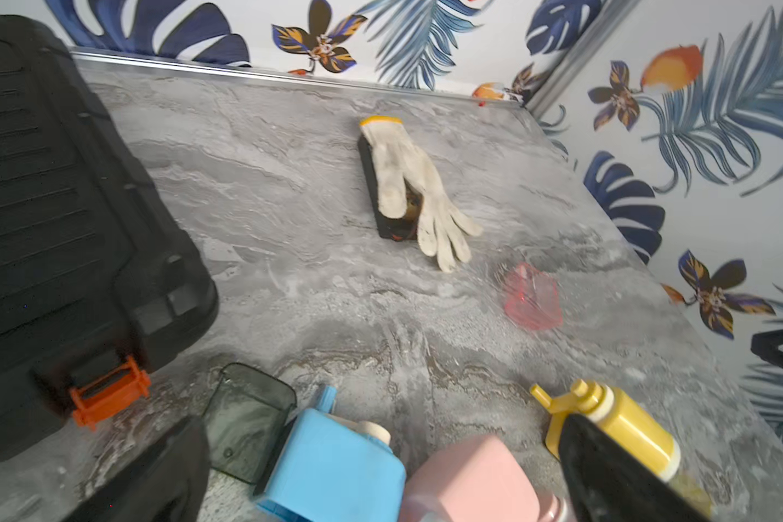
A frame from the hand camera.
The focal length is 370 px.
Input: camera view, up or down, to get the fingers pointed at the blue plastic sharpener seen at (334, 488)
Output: Down.
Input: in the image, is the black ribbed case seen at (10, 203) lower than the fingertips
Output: Nope.
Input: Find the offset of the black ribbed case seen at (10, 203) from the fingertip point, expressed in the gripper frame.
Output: Left by 20.5 cm; up by 0.9 cm; forward by 12.4 cm.
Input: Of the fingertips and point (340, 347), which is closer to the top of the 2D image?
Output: Point (340, 347).
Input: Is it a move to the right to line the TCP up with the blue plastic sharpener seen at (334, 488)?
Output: Nope.
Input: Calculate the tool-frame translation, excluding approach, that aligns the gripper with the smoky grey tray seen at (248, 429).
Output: Left by 9.5 cm; down by 14.3 cm.
